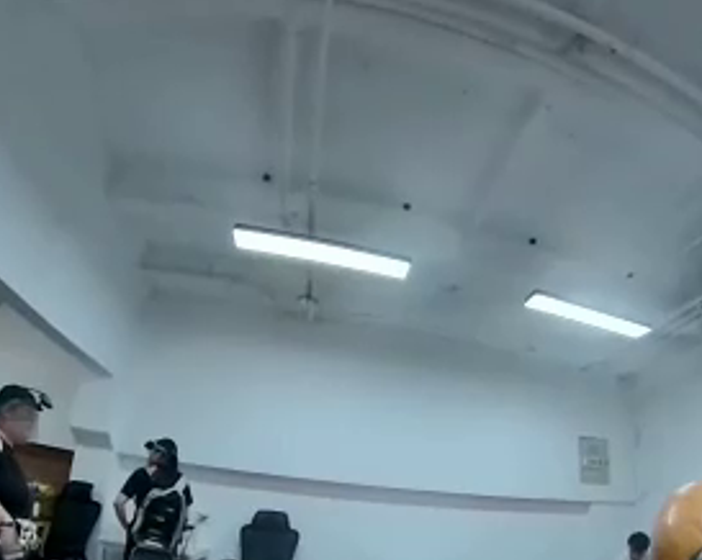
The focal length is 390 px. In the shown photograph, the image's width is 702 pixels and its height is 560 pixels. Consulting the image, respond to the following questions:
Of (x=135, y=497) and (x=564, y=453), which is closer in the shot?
(x=135, y=497)

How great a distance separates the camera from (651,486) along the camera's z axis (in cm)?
322.0

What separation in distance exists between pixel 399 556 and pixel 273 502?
4.360ft

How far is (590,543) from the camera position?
309.6 centimetres

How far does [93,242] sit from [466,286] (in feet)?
11.050

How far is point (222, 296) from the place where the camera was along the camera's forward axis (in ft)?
13.758

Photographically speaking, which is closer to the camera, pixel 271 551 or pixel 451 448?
pixel 271 551

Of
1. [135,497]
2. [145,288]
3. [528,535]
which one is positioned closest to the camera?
[135,497]

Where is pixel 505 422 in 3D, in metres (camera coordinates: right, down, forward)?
(1.667, 1.510, 3.789)

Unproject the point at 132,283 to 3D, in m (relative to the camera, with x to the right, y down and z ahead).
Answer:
(-2.169, -0.044, 3.832)

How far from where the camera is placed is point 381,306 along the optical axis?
4.113m

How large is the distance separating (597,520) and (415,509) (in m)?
2.239

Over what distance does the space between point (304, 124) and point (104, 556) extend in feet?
12.879

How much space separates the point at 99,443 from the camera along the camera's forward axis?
331.9 cm

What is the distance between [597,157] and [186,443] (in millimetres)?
4214

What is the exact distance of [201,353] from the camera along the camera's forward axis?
12.951 feet

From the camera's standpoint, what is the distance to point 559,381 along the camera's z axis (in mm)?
4108

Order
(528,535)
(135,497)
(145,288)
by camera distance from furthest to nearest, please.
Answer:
(145,288), (528,535), (135,497)

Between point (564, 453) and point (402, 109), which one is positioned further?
point (564, 453)

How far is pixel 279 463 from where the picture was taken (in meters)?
3.425

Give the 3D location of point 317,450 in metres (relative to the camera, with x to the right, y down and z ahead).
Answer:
(-0.365, 1.615, 3.519)

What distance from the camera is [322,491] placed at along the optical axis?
10.982 ft

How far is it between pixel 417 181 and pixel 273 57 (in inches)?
51.39
